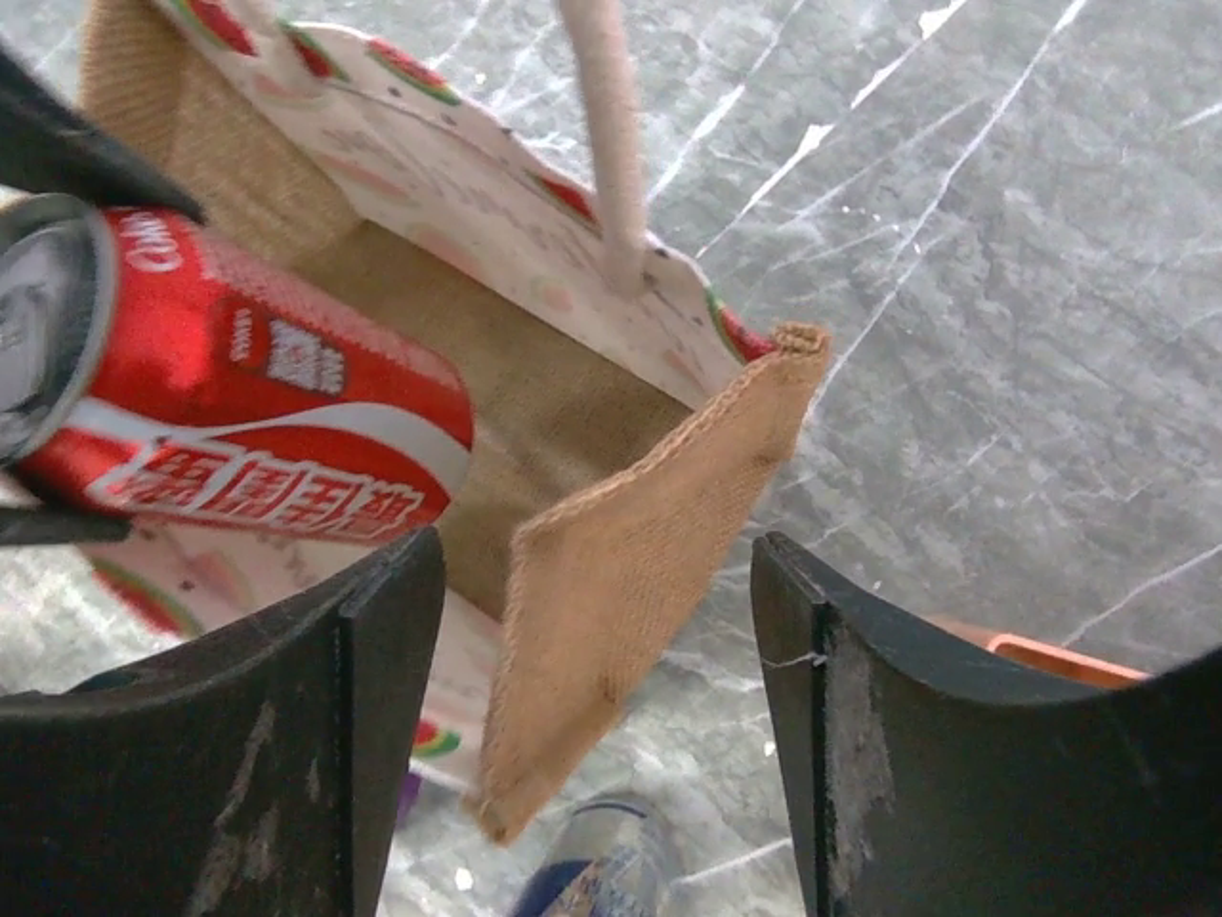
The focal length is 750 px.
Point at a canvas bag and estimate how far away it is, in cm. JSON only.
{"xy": [329, 153], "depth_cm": 26.7}
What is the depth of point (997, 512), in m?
0.290
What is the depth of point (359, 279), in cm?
32.4
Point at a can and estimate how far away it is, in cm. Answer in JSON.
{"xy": [184, 383], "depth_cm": 13.9}
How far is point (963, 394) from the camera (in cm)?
29.8
